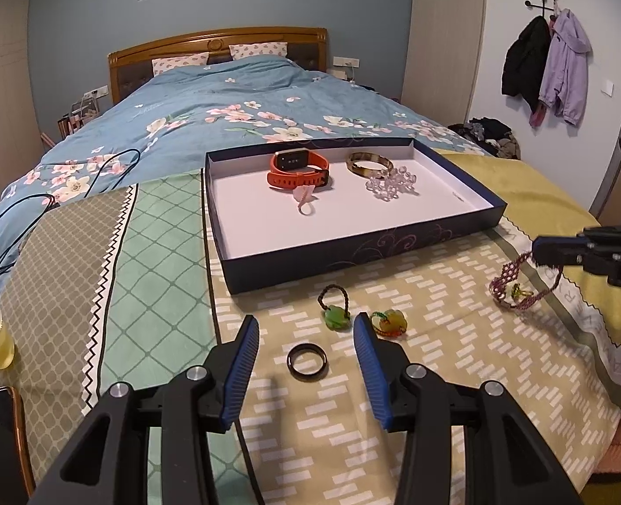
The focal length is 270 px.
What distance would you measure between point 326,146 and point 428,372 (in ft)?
1.015

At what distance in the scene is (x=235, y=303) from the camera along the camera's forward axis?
172 mm

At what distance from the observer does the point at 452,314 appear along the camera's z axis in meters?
0.174

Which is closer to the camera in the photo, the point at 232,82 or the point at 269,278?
the point at 269,278

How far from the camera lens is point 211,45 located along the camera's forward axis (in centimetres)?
152.3

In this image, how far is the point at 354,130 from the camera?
2.411ft

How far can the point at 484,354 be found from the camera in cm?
14.9

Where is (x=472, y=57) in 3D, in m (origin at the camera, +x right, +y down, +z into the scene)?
(1.231, -1.461, 1.362)

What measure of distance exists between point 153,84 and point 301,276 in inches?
75.05

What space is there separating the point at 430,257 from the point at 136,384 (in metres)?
0.238

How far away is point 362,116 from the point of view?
912mm

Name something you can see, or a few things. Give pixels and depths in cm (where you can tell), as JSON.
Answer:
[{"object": "black ring", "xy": [307, 361]}, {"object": "orange watch", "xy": [298, 171]}, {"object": "black cable", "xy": [16, 224]}, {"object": "pink charm", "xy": [305, 197], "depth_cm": 26.0}, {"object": "amber pendant", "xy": [393, 324], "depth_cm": 15.6}, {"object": "green pendant", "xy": [337, 316], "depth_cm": 16.2}]

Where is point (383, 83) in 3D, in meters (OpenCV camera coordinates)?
(0.726, -1.649, 2.223)

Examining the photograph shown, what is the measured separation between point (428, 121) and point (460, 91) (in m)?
1.202

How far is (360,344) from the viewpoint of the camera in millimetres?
109

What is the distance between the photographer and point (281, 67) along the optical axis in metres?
1.525

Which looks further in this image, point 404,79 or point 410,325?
point 404,79

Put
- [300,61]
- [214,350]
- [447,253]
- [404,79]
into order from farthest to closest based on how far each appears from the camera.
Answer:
[404,79], [300,61], [447,253], [214,350]
